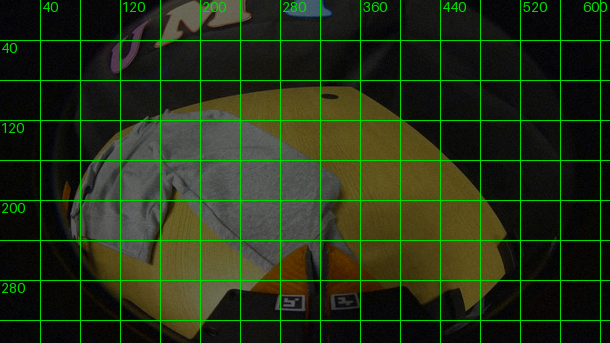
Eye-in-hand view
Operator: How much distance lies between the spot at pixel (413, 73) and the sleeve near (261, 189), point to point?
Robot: 74.5 cm
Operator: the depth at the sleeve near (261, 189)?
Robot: 20.3 cm
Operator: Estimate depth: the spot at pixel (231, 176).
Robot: 21.9 cm
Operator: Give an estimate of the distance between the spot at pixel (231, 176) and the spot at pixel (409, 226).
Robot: 23.4 cm
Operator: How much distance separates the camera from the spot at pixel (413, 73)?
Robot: 49.4 cm
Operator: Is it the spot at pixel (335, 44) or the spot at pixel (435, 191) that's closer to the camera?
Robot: the spot at pixel (435, 191)
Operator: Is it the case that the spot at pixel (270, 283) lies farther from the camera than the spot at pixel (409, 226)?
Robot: no
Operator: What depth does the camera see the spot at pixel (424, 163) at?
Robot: 25.1 cm
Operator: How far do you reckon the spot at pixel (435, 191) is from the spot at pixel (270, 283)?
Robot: 24.8 cm
